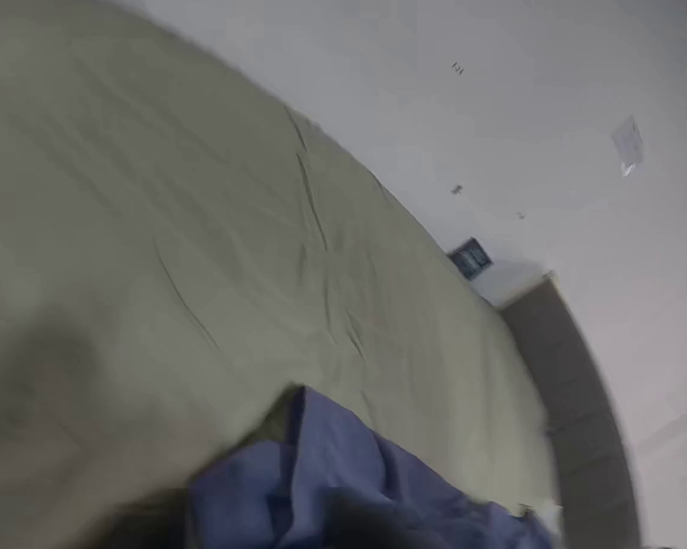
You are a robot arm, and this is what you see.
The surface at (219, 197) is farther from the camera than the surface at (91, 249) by 0.154 metres.
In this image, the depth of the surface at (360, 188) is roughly 0.914 metres.
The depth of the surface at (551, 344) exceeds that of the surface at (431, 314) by 0.513 metres.
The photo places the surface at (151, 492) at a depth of 0.120 metres.
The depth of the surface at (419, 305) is 0.660 metres.
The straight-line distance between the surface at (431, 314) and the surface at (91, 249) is 0.637 metres.
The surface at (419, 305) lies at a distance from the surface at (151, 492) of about 0.592 metres.
